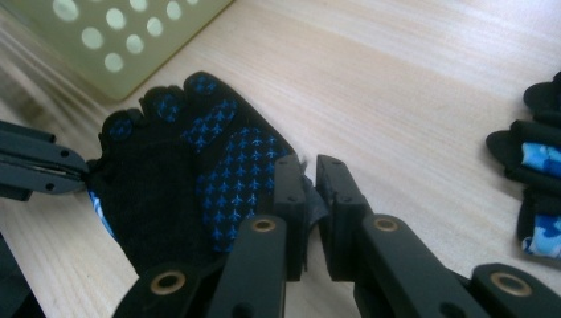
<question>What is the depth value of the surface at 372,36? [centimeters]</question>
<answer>15.7 cm</answer>
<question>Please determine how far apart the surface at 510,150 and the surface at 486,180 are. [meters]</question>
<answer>0.014 m</answer>
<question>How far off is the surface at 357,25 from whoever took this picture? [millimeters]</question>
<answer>163 mm</answer>
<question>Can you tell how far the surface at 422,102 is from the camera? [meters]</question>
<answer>0.132 m</answer>
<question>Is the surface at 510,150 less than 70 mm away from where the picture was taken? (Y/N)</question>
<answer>N</answer>
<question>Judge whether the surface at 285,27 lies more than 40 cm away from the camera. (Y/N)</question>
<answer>N</answer>
